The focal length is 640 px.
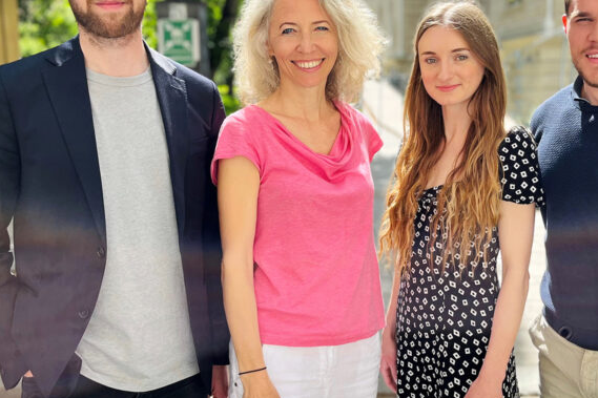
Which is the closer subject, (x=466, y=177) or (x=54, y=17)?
(x=466, y=177)

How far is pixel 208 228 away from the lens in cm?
226

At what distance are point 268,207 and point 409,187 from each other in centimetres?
58

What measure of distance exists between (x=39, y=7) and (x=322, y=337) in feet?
96.4

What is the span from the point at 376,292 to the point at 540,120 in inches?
36.5

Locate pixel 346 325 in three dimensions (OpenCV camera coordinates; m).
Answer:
(0.16, 0.41, 2.10)

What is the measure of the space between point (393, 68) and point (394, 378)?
4086cm

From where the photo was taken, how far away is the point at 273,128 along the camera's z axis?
6.76 ft

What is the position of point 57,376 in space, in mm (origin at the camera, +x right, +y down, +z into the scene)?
(-719, 530, 2036)

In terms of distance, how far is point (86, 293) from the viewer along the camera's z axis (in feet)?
6.64

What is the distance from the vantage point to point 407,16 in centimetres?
4145

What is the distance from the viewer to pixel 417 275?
226cm

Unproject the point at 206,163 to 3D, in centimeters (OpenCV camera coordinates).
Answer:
(-31, -12, 223)

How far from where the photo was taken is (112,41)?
210 centimetres

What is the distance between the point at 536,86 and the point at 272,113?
17747 millimetres

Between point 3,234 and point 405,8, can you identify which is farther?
point 405,8

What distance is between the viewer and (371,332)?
219cm

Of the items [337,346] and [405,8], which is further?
[405,8]

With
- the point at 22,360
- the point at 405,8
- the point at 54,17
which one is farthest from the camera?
the point at 405,8

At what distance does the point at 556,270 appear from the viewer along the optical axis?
7.25ft

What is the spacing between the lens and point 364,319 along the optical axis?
2.15 meters

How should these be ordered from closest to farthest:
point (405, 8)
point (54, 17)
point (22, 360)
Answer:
1. point (22, 360)
2. point (54, 17)
3. point (405, 8)

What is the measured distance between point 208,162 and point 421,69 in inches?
32.6
